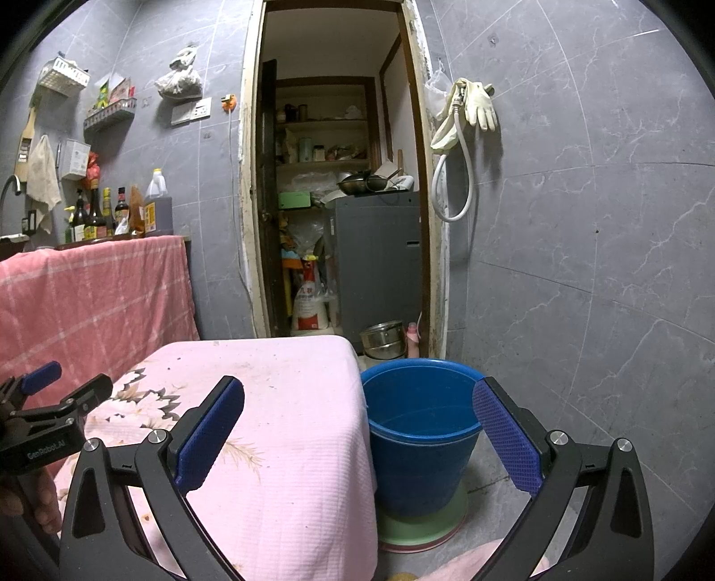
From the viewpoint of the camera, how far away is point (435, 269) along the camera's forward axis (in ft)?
3.507

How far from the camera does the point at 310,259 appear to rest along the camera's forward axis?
1.968 m

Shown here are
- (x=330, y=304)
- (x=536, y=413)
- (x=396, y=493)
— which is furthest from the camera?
(x=330, y=304)

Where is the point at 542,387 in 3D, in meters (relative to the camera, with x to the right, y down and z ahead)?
(0.554, 0.265, 0.638)

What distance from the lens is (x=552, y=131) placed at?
47.4cm

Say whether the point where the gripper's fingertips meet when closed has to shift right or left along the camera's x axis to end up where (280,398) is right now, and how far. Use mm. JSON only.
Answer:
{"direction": "left", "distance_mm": 103}

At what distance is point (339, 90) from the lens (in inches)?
75.00

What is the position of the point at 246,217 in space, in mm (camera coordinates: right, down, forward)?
(-385, -285, 894)

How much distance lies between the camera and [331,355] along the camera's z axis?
1.601ft

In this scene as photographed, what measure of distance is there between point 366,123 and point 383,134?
0.649ft

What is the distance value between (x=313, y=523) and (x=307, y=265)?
1.822m

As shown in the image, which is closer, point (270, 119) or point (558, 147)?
point (558, 147)

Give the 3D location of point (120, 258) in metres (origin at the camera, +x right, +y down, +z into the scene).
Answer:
(-0.526, -0.088, 0.446)

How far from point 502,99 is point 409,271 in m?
0.980

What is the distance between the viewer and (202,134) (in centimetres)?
77.4

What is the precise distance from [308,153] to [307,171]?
0.174 m

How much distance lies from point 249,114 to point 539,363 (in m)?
1.288

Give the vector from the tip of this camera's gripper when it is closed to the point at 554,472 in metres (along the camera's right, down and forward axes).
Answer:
(0.053, 0.011, -0.082)

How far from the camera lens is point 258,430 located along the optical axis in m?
0.282

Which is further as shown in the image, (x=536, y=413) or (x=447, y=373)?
(x=536, y=413)

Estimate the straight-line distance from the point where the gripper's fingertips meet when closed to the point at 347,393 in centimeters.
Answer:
24.9

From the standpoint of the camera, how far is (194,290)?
2.976 ft

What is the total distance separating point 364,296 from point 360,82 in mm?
1919

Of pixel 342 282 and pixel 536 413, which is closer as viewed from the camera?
pixel 536 413

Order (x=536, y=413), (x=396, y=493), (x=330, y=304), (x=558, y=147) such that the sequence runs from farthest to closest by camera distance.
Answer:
(x=330, y=304), (x=536, y=413), (x=558, y=147), (x=396, y=493)

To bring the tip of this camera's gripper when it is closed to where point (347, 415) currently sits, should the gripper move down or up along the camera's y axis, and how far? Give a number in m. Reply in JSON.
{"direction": "down", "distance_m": 0.106}

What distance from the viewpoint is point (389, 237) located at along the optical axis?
1379 mm
